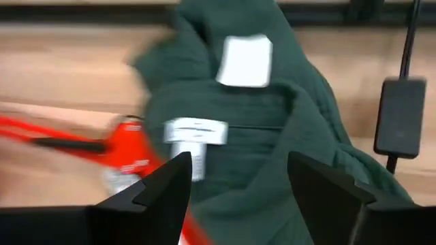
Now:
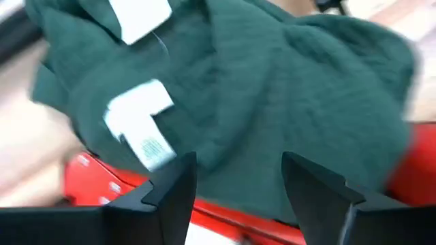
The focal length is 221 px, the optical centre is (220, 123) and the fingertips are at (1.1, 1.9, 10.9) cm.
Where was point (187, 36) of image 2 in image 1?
[265, 108]
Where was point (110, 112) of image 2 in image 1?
[172, 123]
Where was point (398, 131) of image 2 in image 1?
out of view
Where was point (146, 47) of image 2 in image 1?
[232, 94]
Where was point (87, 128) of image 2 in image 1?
[152, 119]
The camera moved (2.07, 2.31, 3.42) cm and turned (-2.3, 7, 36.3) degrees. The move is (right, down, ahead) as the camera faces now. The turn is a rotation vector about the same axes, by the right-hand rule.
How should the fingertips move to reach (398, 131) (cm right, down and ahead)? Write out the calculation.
Same point in image 1: out of view, so can't triangulate
Estimated depth ≈ 12.5 cm
Right of the camera = (x - centre x) × depth / focal length = (398 - 220) × 12.5 / 221 = 10.1 cm
Down from the camera = (y - centre y) × depth / focal length = (131 - 123) × 12.5 / 221 = 0.5 cm
Offset = (right, down, depth) - fingertips = (10.1, 0.5, 12.5) - (1.1, 1.9, 10.9) = (9.0, -1.4, 1.6) cm
Would the fingertips close on that exact spot? no
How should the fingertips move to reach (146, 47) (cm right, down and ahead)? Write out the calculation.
Same point in image 1: (232, 94)
Lens distortion: small
With the camera's turn undone = (232, 94) rotated by (2.3, -7, -36.3) degrees = (184, 92)
Shift in y = 92 - 47 = 45 px
Pixels from centre = 92 - 123 = -31 px
Depth = (focal length × move down - pixels from centre × move ahead) / shift = (221 × 2.31 - (-31) × 3.42) / 45 = (510.51 - (-106.02)) / 45 = 616.53 / 45 = 13.7 cm
Right of the camera = (x - centre x) × depth / focal length = (146 - 220) × 13.7 / 221 = -4.6 cm
Down from the camera = (y - centre y) × depth / focal length = (47 - 123) × 13.7 / 221 = -4.7 cm
Offset = (right, down, depth) - fingertips = (-4.6, -4.7, 13.7) - (1.1, 1.9, 10.9) = (-5.7, -6.6, 2.8) cm
Would the fingertips close on that exact spot? no
